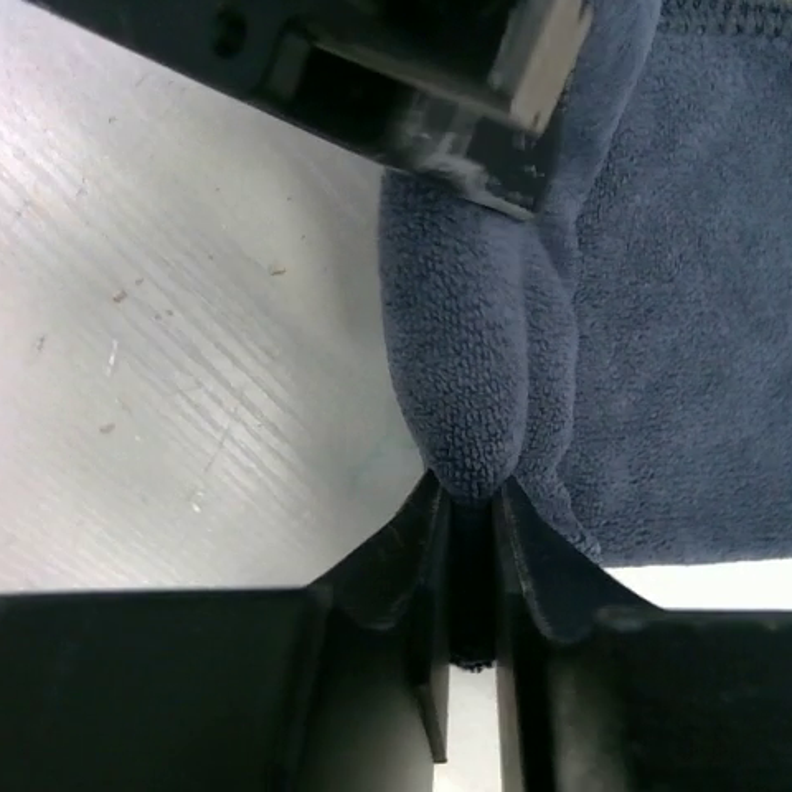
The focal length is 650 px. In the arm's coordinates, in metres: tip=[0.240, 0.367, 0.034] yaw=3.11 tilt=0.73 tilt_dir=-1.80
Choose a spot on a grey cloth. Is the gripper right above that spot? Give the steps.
Grey cloth: pixel (683, 353)
Going straight down, the gripper lands at: (472, 484)
Error right in the picture ~ 0.061 m
Error up in the picture ~ 0.027 m
Picture right, in the arm's axes = (cos(yaw), sin(yaw)) = (cos(3.11), sin(3.11)) = (-1.000, 0.032)
Picture up, in the arm's axes = (-sin(yaw), cos(yaw)) = (-0.032, -1.000)
Move = error right * picture right + error up * picture up = 0.061 * (-1.000, 0.032) + 0.027 * (-0.032, -1.000) = (-0.062, -0.025) m
Goal = tip + move = (0.240, 0.367) + (-0.062, -0.025) = (0.178, 0.342) m
Distance to move = sqrt((-0.062)**2 + (-0.025)**2) = 0.067 m
Lined up (within 0.02 m)? 0.067 >= 0.02, so no
